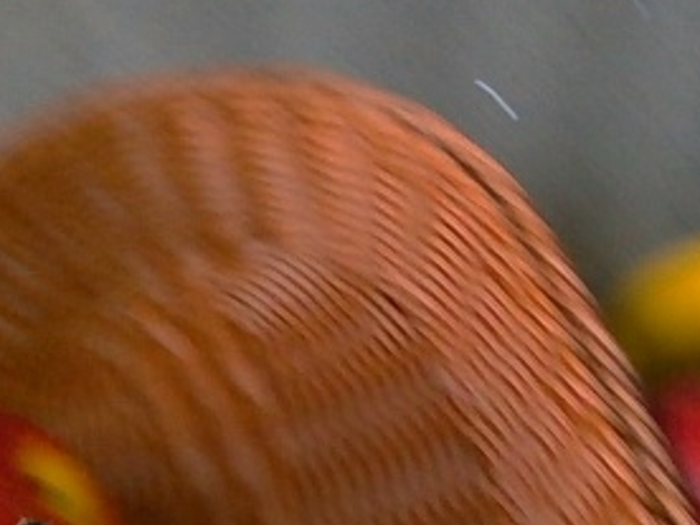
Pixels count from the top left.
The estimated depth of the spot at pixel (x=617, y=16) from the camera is 45 cm.
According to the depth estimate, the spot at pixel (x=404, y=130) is 29 cm from the camera.
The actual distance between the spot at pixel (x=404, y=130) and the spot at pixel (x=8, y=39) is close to 26 cm.
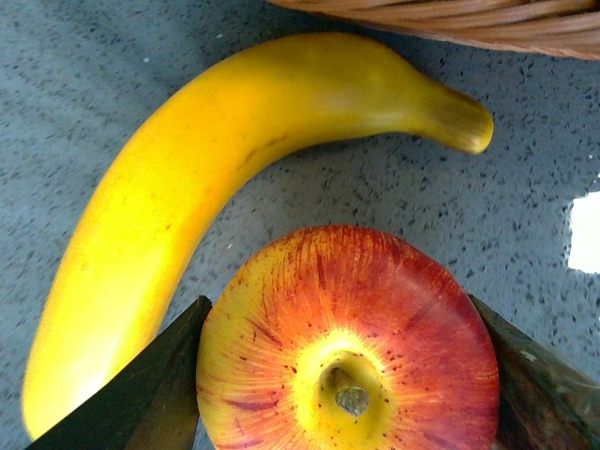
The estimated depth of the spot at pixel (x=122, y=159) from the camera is 12 cm.
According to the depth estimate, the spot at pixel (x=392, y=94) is 12 cm from the camera.
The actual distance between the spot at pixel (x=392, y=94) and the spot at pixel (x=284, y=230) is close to 6 cm.
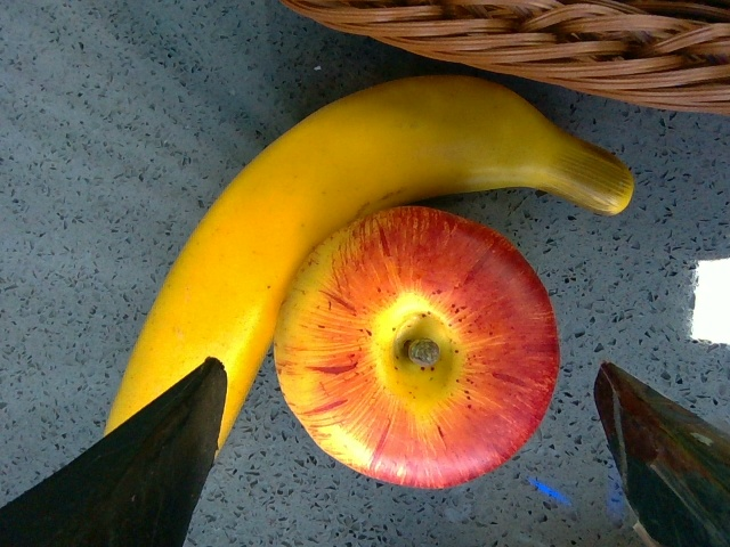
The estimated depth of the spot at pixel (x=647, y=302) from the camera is 15 cm.
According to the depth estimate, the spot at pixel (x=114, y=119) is 19 cm from the camera.
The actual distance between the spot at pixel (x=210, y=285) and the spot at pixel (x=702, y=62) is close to 13 cm.
